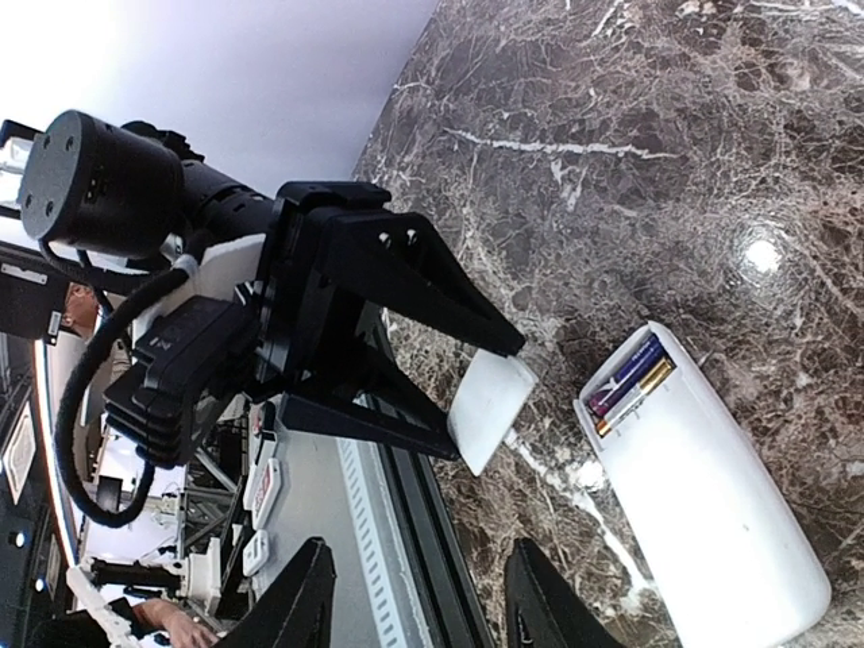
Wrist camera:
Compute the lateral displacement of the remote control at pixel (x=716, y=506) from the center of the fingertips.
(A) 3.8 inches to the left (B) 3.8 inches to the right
(B) 3.8 inches to the right
